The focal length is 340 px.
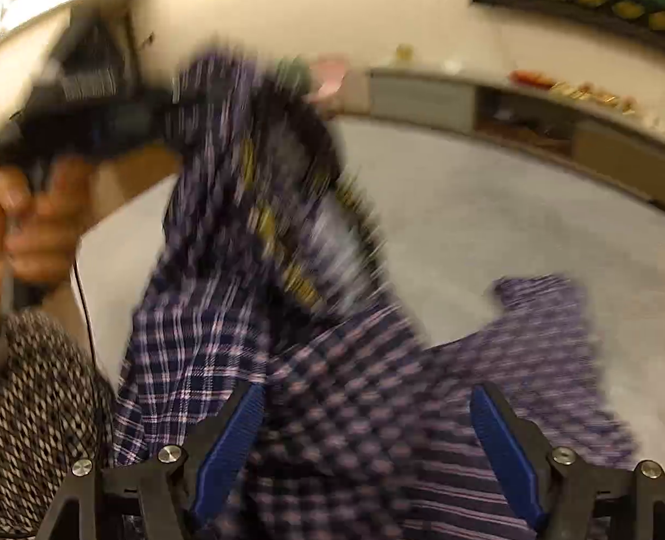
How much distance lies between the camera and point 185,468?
7.0cm

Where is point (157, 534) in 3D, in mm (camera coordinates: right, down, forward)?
(-39, 54, 46)

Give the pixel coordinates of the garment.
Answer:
[264, 226]

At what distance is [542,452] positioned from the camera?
0.221 feet

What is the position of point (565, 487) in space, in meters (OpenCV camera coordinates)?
(0.054, 0.051, 0.052)

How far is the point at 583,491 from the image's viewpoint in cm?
4.9

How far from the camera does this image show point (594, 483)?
1.97 inches

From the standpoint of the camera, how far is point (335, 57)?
7.293 ft

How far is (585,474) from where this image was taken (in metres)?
0.054

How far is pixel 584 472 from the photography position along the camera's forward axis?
55 millimetres

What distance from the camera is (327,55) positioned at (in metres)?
2.236
